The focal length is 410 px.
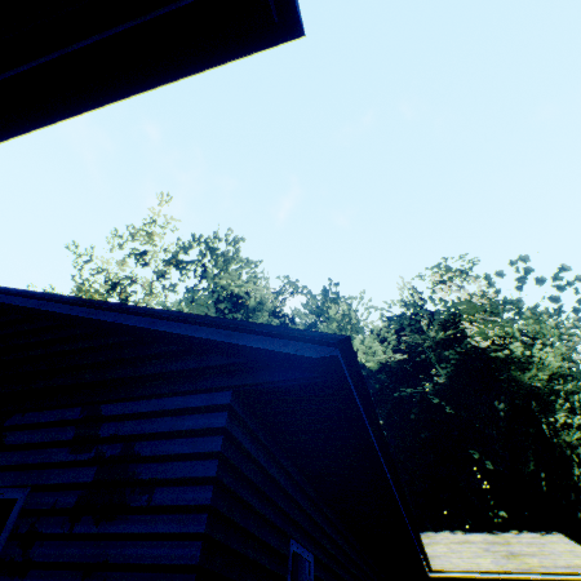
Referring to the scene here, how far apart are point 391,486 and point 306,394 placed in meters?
2.48

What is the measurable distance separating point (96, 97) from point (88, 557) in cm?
353

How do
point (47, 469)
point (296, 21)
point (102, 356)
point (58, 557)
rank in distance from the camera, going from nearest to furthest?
point (296, 21), point (58, 557), point (47, 469), point (102, 356)

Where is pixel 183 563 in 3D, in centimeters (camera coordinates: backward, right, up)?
(-308, -84, -217)

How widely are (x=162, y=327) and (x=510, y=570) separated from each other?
1078cm

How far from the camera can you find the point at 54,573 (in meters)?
3.36

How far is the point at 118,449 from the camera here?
13.4 ft

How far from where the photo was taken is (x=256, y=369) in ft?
13.8

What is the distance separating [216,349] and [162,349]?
2.83 feet

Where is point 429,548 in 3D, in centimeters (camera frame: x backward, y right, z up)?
(-1245, 449, -837)

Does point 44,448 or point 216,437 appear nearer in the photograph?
point 216,437

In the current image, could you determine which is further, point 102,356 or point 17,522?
point 102,356

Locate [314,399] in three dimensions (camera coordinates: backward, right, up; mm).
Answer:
(-4182, 249, -1152)

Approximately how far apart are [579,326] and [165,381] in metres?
21.5

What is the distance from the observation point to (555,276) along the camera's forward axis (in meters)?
21.5

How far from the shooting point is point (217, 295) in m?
23.5

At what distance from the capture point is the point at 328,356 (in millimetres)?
3406

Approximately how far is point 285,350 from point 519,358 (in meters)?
16.5

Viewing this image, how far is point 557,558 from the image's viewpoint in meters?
10.3

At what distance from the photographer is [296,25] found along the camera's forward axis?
6.14ft

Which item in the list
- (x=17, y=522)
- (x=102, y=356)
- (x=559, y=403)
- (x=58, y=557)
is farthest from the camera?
(x=559, y=403)

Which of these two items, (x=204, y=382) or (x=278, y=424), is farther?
(x=278, y=424)

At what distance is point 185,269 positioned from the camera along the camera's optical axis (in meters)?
24.8
